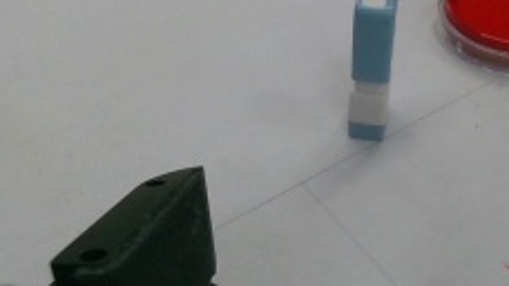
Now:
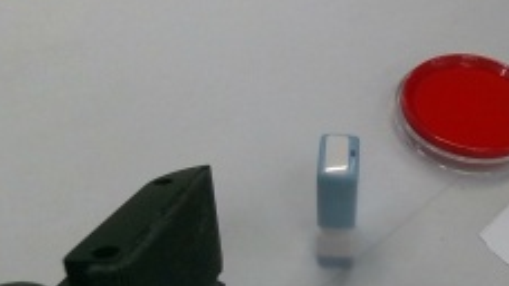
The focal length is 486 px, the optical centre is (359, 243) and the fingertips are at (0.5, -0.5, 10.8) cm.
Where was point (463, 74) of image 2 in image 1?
out of view
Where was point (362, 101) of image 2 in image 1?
[405, 9]
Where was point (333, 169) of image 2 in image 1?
[370, 6]
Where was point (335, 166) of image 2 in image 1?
[373, 3]
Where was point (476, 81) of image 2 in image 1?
out of view
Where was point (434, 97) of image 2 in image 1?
[477, 1]
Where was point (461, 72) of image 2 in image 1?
out of view
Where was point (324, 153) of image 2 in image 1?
out of view
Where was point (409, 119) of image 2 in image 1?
[451, 19]
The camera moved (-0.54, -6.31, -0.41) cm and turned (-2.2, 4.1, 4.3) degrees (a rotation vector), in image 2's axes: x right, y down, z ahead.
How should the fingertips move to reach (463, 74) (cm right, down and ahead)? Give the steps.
Same point in image 1: out of view, so can't triangulate
Depth by eye ~ 26.8 cm
Right of the camera = (x - centre x) * depth / focal length = (463 - 359) * 26.8 / 486 = 5.7 cm
Down from the camera = (y - centre y) * depth / focal length = (74 - 243) * 26.8 / 486 = -9.3 cm
Offset = (right, down, depth) - fingertips = (5.7, -9.3, 26.8) - (0.5, -0.5, 10.8) = (5.2, -8.8, 16.0) cm
Is that point where the fingertips would close? no
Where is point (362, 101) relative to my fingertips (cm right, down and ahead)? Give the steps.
Same point in image 1: (405, 9)
Lens distortion: small
With the camera's turn undone = (405, 9) rotated by (2.2, -4.1, -4.3) degrees = (352, -15)
Disparity in y = -15 - 101 = -116 px
Pixels from centre = -15 - 243 = -258 px
Depth = (focal length * move down - pixels from centre * move ahead) / disparity = (486 * (-6.31) - (-258) * (-0.41)) / (-116) = (-3066.66 - 105.78) / (-116) = -3172.44 / (-116) = 27.3 cm
Right of the camera = (x - centre x) * depth / focal length = (362 - 359) * 27.3 / 486 = 0.2 cm
Down from the camera = (y - centre y) * depth / focal length = (101 - 243) * 27.3 / 486 = -8.0 cm
Offset = (right, down, depth) - fingertips = (0.2, -8.0, 27.3) - (0.5, -0.5, 10.8) = (-0.3, -7.5, 16.5) cm
Is that point where the fingertips would close? no
